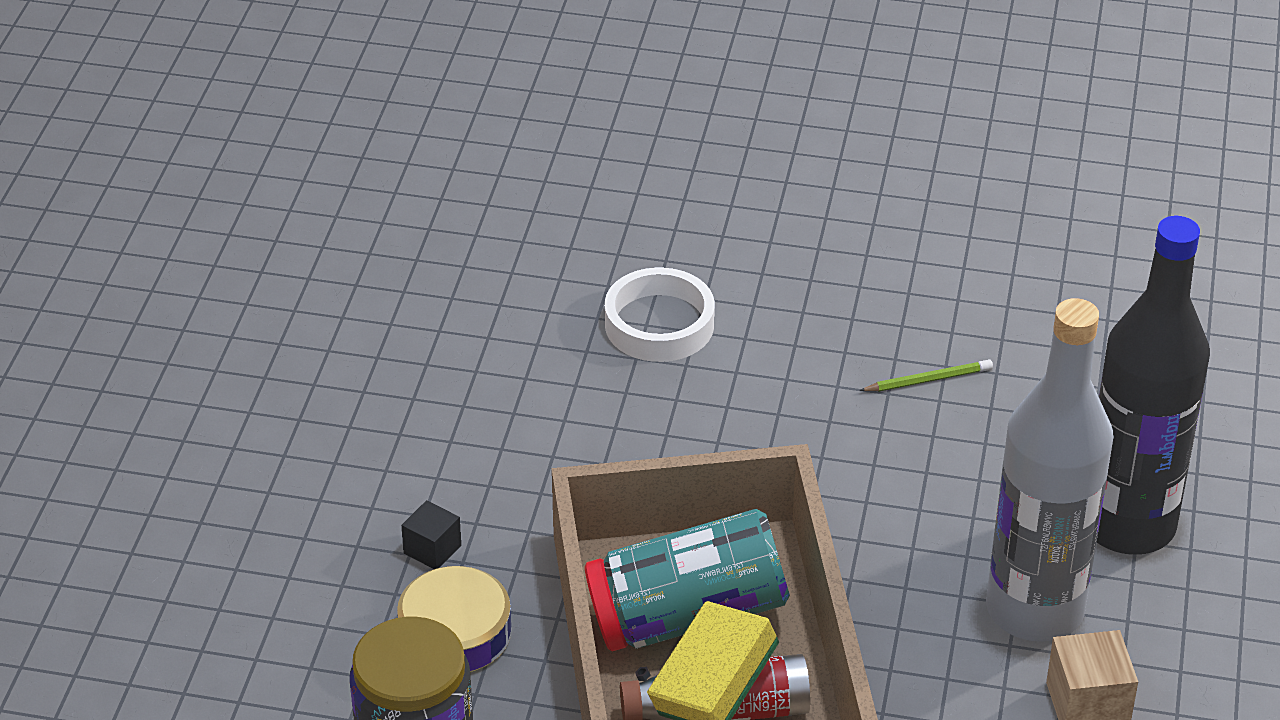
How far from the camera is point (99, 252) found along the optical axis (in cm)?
245.5

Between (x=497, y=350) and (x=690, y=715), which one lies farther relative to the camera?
(x=497, y=350)

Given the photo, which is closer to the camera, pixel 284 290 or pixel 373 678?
pixel 373 678

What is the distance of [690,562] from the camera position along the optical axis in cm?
206.4

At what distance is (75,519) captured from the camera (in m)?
2.218

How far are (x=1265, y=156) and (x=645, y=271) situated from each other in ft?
1.958

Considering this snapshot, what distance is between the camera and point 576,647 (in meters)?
2.055

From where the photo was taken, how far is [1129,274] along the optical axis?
243.4cm

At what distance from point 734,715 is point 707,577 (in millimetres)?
103

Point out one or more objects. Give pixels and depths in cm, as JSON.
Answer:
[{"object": "pencil", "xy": [930, 376], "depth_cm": 232.9}, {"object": "can", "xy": [463, 609], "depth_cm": 210.1}]

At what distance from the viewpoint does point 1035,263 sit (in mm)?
2445

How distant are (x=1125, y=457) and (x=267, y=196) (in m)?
0.832

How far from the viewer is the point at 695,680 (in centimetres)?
199.2

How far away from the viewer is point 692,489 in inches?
85.62

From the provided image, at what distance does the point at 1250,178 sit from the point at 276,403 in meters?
0.902

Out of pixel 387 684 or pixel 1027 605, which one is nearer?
pixel 387 684

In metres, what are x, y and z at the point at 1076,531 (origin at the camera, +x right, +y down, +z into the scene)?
(0.319, 0.125, 2.046)

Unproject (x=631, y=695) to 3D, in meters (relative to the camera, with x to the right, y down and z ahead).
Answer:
(-0.006, 0.244, 2.034)
